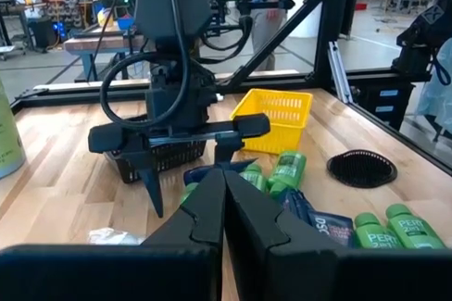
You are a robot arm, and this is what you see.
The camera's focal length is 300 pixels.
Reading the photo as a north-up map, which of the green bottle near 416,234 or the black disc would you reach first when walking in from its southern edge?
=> the green bottle
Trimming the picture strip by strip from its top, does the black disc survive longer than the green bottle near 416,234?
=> no
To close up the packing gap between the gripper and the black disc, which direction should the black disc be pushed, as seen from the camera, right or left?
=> left
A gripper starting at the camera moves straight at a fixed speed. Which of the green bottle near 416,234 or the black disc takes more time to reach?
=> the black disc
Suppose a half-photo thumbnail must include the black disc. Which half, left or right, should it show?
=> right
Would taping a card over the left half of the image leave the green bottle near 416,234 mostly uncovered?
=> yes
